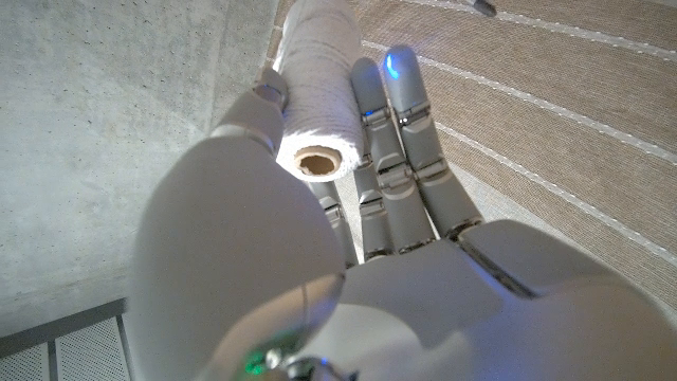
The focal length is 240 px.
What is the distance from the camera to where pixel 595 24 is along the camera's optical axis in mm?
388

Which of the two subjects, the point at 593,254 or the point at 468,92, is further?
the point at 468,92

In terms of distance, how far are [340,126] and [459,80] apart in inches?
21.14

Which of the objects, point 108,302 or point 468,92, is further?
point 108,302

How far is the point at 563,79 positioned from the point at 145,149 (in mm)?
1228

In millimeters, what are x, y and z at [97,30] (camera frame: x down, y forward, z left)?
(-439, 675, 675)

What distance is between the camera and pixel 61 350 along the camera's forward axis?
0.935 m

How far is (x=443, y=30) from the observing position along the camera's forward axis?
1.749ft

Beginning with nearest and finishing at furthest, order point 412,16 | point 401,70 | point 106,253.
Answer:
point 401,70, point 412,16, point 106,253

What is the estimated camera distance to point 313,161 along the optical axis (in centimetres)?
12.2

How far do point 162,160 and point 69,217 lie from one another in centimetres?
34.3

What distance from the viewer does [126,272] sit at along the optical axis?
1102 mm

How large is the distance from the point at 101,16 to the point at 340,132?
0.970 meters

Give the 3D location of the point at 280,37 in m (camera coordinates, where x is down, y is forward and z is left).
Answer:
(-0.576, 0.926, 0.207)

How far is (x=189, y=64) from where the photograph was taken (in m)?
0.860

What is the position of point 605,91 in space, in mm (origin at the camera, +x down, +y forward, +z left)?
(-158, 384, -444)

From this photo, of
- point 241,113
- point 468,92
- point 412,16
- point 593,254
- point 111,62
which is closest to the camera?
point 241,113

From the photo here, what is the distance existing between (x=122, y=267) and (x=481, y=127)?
1.467m

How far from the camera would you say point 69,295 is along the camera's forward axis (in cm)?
97.2

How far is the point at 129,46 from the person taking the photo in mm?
732

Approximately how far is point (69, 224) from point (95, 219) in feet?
0.226

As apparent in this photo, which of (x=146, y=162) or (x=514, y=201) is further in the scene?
(x=146, y=162)

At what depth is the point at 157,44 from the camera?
773 millimetres
